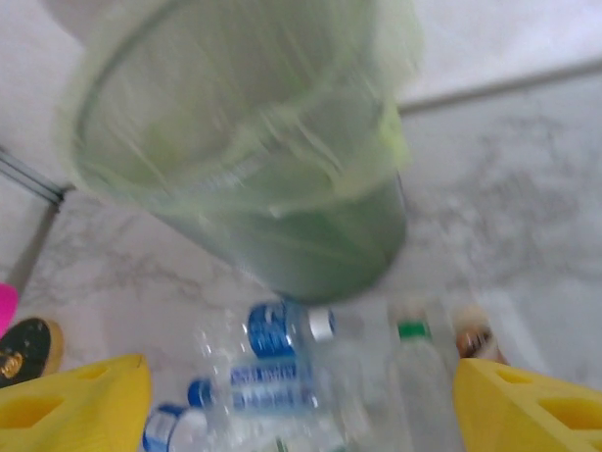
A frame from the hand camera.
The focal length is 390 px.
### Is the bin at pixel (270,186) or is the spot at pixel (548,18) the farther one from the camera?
The spot at pixel (548,18).

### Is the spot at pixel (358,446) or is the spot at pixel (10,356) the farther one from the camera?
The spot at pixel (10,356).

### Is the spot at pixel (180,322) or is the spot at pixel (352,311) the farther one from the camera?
The spot at pixel (180,322).

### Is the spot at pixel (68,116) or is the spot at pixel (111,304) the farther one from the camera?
The spot at pixel (111,304).

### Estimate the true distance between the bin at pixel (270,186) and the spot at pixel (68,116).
21 cm.

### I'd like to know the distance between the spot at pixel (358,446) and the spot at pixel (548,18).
52 cm.

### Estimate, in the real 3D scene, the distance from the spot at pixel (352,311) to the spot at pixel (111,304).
39 cm.

